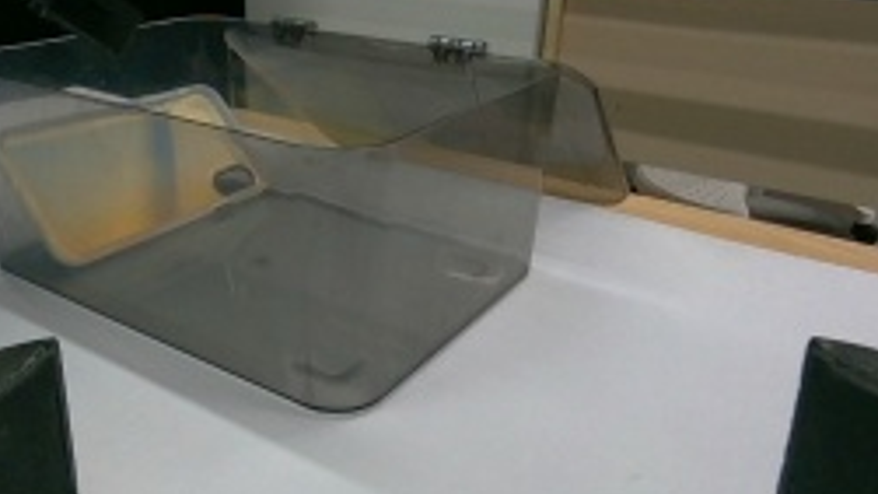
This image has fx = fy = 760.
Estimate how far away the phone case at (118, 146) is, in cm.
26.6
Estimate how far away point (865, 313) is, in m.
0.34
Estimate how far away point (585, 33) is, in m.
1.43
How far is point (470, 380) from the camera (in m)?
0.29
